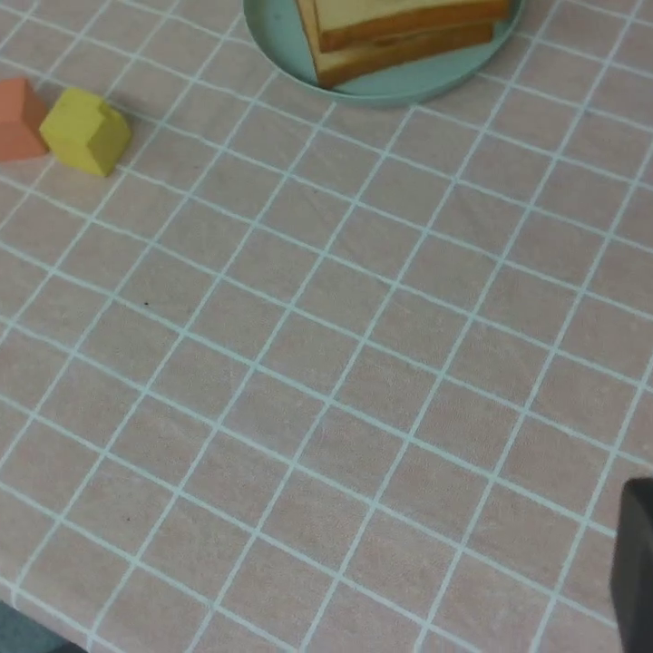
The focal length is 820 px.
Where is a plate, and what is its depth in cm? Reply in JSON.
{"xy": [417, 80], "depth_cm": 53.3}
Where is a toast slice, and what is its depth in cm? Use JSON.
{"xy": [345, 64], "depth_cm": 52.6}
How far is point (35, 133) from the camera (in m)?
0.524
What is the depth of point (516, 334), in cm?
45.4
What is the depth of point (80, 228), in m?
0.514
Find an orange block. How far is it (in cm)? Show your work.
Location: (6, 114)
Edge pixels: (4, 79), (13, 160)
Span in the image = √((13 - 4)² + (160 - 79)²) = 81 px
Actual span ≈ 5.0 cm
Depth = focal length × actual span / span in the image = 820 × 5.0 / 81 = 50.6 cm
